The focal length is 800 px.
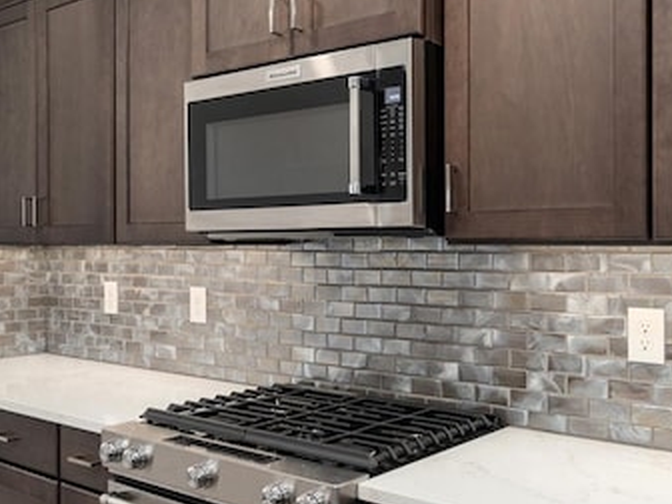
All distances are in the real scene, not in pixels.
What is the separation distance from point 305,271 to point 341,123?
0.73 m

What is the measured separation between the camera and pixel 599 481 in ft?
5.35

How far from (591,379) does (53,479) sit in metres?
1.56

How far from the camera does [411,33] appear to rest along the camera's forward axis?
5.96ft

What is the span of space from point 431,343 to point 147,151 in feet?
3.63

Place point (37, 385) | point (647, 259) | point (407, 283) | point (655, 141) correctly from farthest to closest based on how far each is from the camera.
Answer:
point (37, 385) → point (407, 283) → point (647, 259) → point (655, 141)

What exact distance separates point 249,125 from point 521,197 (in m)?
0.76

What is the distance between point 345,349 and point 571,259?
2.50 ft

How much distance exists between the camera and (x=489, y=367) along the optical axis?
83.5 inches

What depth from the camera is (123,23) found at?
105 inches

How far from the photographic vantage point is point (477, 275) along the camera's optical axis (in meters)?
2.13

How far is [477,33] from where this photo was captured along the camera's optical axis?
1.81 meters

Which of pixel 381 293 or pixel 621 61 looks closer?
pixel 621 61

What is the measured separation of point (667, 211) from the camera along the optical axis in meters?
1.56

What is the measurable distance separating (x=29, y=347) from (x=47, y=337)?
9 centimetres

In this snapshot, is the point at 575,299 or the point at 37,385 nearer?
the point at 575,299

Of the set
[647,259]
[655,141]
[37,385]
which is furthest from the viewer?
[37,385]

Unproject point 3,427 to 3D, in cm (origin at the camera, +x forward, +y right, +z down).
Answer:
(254, -106, 56)

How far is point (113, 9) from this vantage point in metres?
2.69

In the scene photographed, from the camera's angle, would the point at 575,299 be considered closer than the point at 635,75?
No

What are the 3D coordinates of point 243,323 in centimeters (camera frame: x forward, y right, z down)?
(272, -32, 24)

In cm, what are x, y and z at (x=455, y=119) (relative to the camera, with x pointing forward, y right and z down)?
(183, 27, -30)

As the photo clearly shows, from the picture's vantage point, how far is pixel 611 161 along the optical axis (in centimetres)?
162
